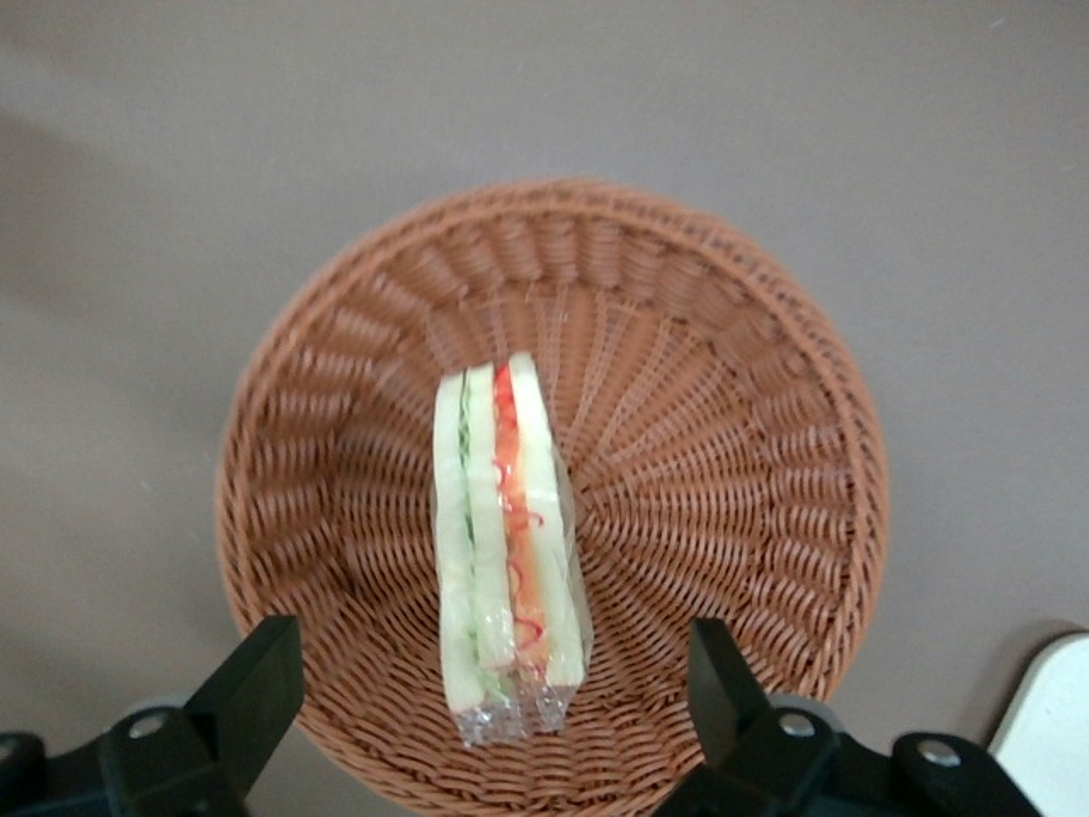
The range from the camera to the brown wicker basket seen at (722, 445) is 32.2 cm.
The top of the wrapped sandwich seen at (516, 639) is 12.4 cm above the table.
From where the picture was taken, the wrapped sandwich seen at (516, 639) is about 22.9 cm away.
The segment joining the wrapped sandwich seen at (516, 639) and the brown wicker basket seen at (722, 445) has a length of 14.8 cm.
